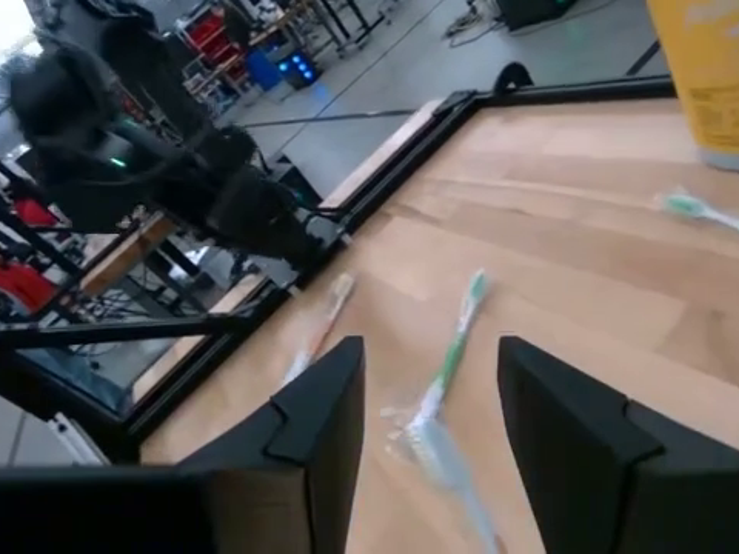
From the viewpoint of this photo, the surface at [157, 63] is sixty-three centimetres away.
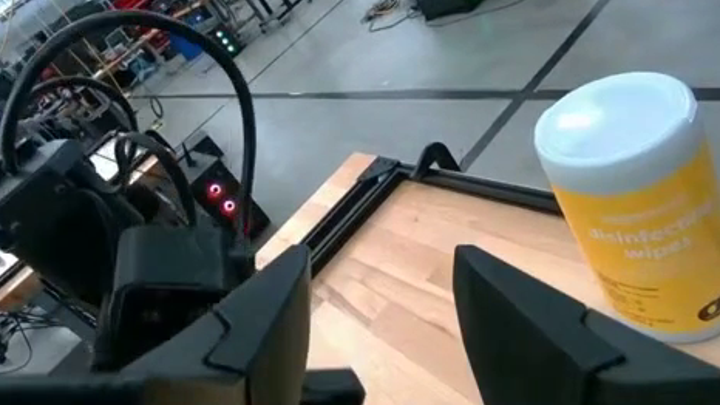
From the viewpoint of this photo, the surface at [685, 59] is two hundred six centimetres away.
